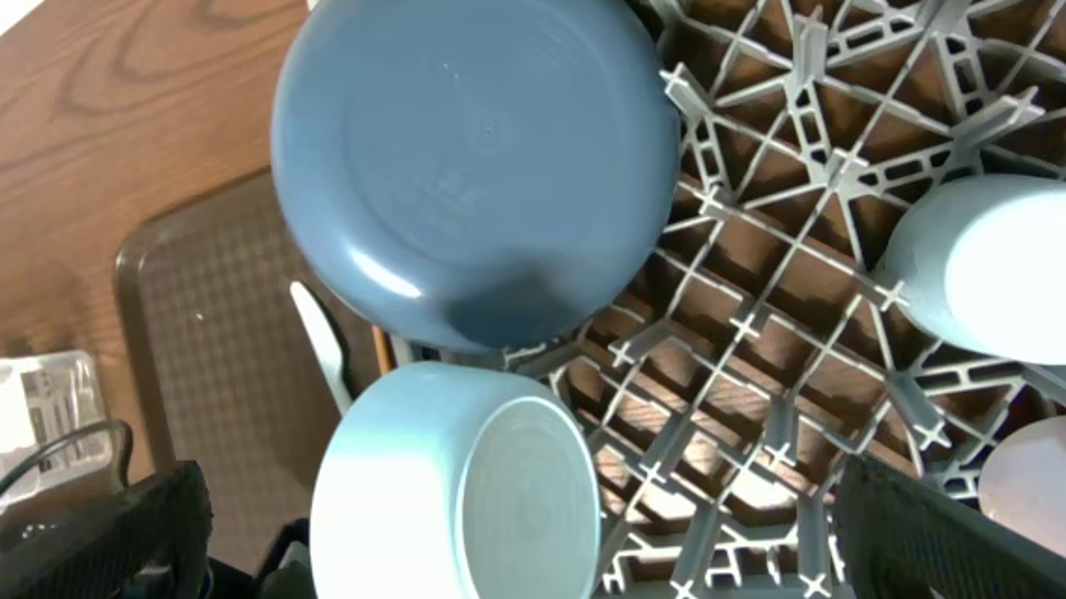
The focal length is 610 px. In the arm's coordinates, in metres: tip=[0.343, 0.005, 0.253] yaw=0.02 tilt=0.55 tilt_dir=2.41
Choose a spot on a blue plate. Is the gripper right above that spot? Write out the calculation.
Blue plate: pixel (477, 120)
Spot straight below the gripper: (723, 328)
Offset right in the picture ≈ -0.087 m
Offset up in the picture ≈ 0.096 m
Picture right, in the arm's axes = (cos(yaw), sin(yaw)) = (cos(0.02), sin(0.02)) = (1.000, 0.020)
Picture up, in the arm's axes = (-sin(yaw), cos(yaw)) = (-0.020, 1.000)
Move = offset right * picture right + offset up * picture up = -0.087 * (1.000, 0.020) + 0.096 * (-0.020, 1.000) = (-0.089, 0.094) m
Target = tip + move = (0.343, 0.005) + (-0.089, 0.094) = (0.254, 0.099) m
Distance to move = sqrt((-0.089)^2 + 0.094^2) = 0.129 m
Lined up (within 0.02 m)? 0.129 >= 0.02, so no
